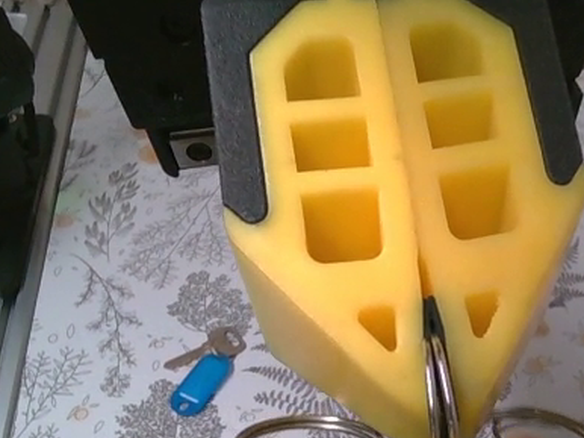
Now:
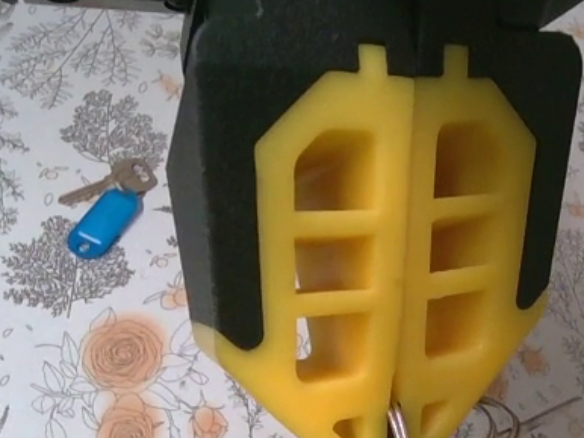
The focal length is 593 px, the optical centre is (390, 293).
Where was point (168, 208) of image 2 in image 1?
[254, 369]
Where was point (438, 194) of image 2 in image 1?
moved
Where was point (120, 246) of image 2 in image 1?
[214, 404]
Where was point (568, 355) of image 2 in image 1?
out of view
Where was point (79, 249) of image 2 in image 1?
[179, 407]
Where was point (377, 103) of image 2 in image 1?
moved
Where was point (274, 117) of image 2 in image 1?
moved
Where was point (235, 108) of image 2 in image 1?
moved
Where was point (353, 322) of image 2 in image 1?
moved
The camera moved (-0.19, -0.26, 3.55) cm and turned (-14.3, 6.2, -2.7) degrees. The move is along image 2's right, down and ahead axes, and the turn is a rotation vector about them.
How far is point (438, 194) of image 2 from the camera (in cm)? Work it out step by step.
Match in image 1: it moved, so can't triangulate
Estimated depth ≈ 9.3 cm
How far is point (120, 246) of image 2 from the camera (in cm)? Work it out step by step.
Match in image 1: (214, 404)
Lens distortion: small
With the camera's turn undone = (214, 404) rotated by (14.3, -6.2, 2.7) degrees = (143, 246)
Parallax in x = 143 − 120 = 23 px
Pixels from centre = 143 − 390 = -247 px
Depth = (focal length × move right − pixels from centre × move ahead) / parallax = (593 × (-0.19) − (-247) × 3.55) / 23 = (-112.67 − (-876.85)) / 23 = 764.18 / 23 = 33.2 cm
